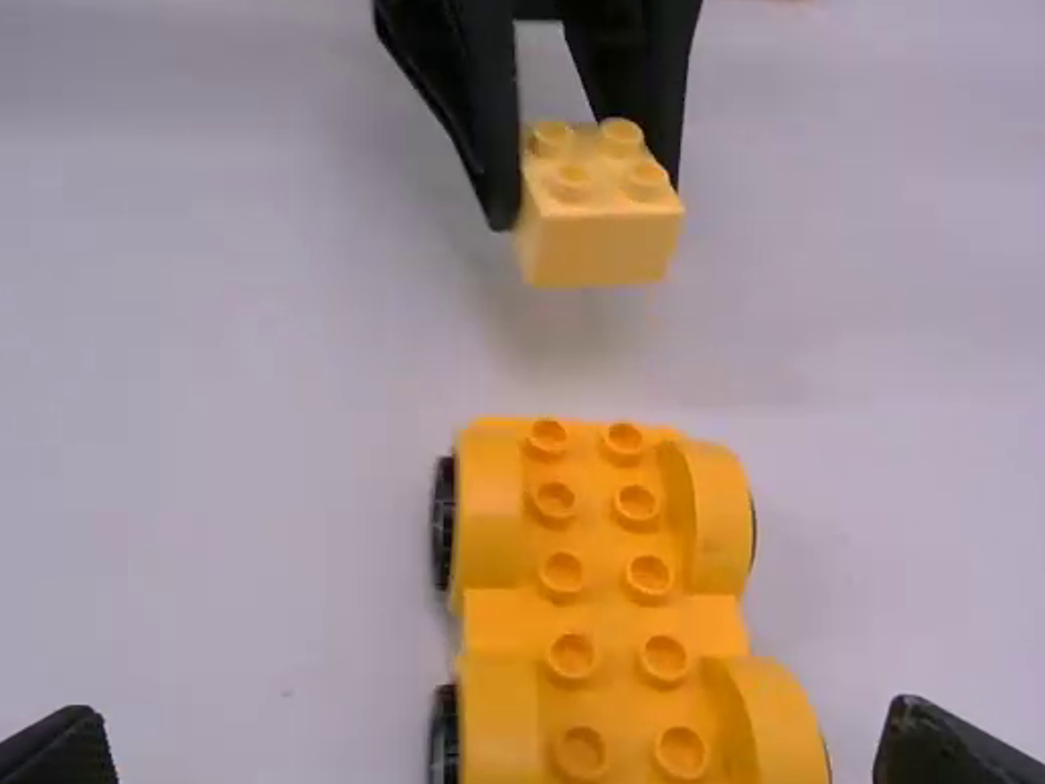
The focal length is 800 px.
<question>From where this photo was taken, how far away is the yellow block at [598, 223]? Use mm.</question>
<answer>168</answer>
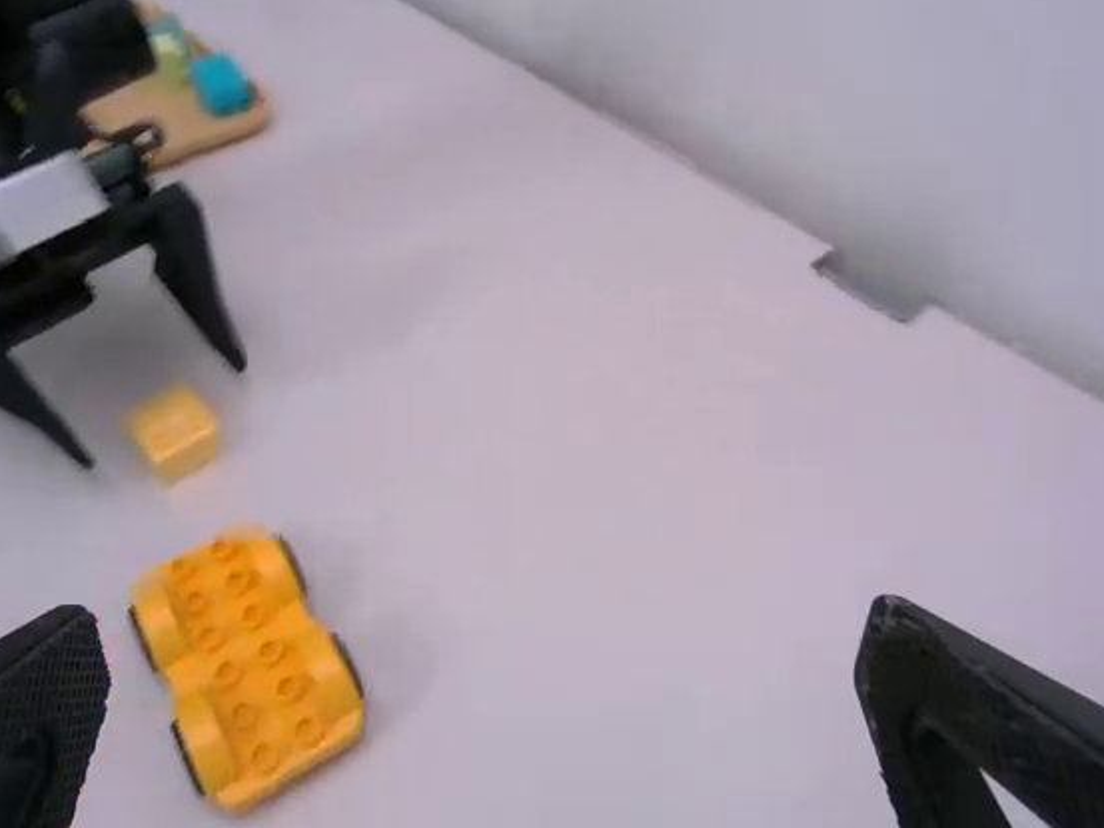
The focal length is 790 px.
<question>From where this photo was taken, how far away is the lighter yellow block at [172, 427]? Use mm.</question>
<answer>350</answer>
